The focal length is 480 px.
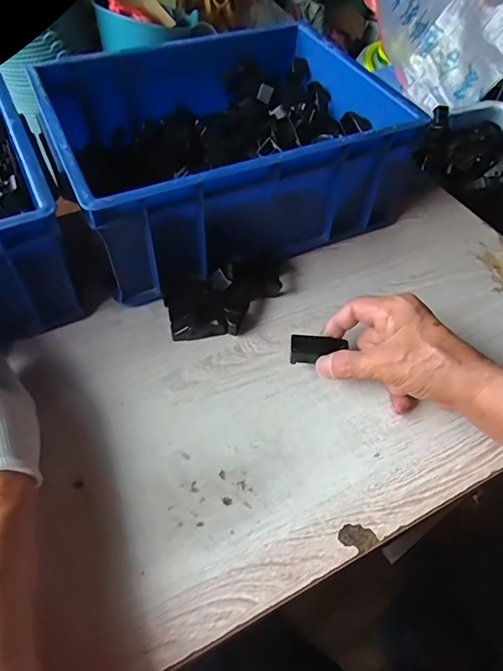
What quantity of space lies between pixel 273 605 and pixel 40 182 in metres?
0.360

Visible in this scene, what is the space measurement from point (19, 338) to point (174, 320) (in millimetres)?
140

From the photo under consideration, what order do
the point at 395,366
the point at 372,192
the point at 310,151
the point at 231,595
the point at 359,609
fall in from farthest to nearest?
the point at 359,609 > the point at 372,192 > the point at 310,151 > the point at 395,366 > the point at 231,595

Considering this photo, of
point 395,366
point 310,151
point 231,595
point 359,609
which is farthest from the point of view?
point 359,609

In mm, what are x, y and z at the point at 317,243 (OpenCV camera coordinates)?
(73, -102, 525)

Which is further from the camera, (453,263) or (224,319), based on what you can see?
(453,263)

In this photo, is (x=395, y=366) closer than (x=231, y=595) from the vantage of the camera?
No

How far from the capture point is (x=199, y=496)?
35.9 cm

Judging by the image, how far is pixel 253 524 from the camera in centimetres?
34.7

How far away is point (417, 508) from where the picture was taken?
358 mm

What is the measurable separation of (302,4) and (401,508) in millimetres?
2252

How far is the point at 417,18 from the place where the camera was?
1309 millimetres

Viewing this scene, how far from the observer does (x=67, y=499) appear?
348 mm

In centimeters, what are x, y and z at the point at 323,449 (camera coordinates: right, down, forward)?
(5.8, 9.3, 38.6)

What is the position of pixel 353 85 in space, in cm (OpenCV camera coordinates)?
(12.1, -29.5, 56.3)

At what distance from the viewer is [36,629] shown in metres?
0.274

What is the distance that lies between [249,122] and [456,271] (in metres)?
0.295

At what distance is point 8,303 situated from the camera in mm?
404

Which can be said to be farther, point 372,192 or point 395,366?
point 372,192

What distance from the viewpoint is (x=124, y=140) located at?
1.860 ft

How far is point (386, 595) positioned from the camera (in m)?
1.004

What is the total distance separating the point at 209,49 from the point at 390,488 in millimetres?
526

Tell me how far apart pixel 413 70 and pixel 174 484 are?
54.78 inches
